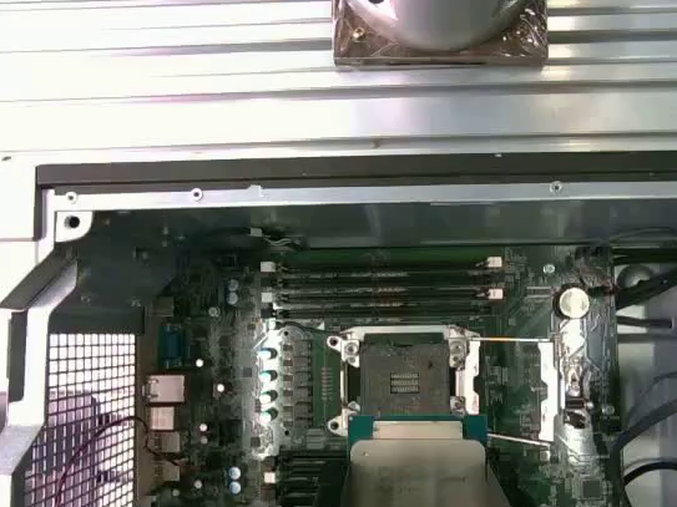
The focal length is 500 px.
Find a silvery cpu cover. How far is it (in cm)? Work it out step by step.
Position in the image: (385, 25)
Edge pixels: (334, 26), (546, 26)
Size in the image = 546 − 334 = 212 px
Actual size ≈ 15.6 cm
Depth = focal length × actual size ÷ size in the image = 500 × 15.6 ÷ 212 = 36.8 cm
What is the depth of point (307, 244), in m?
0.338
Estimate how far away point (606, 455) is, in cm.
32.4
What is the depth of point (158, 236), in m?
0.269
